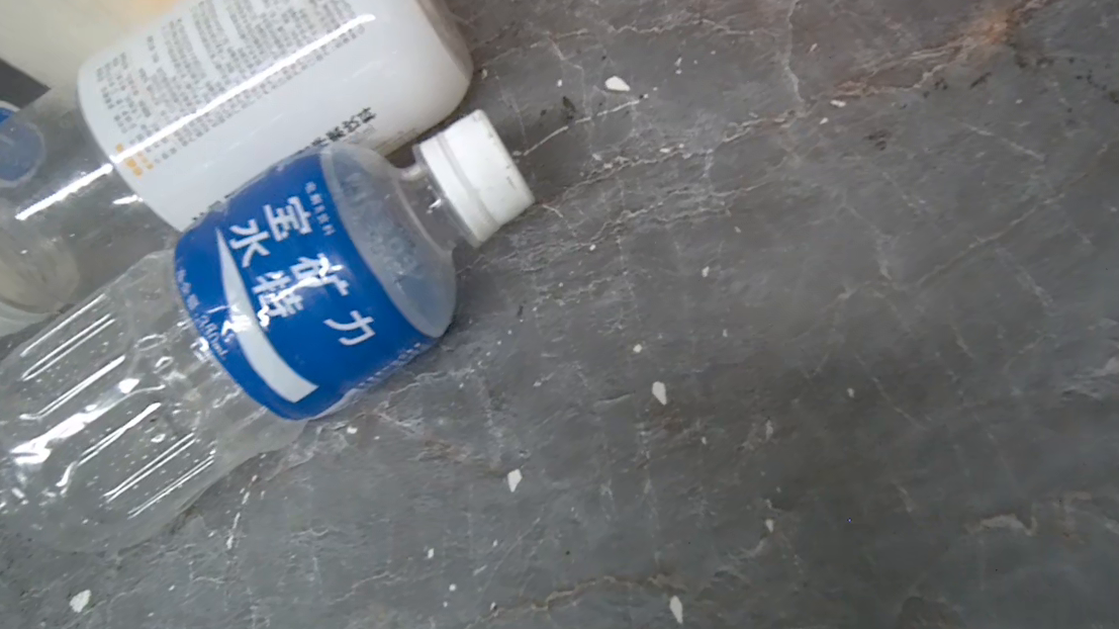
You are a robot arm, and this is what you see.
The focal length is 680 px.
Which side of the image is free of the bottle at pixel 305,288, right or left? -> Right.
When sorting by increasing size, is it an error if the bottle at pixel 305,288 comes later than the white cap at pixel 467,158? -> No.
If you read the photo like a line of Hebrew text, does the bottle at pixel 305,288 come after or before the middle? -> After.
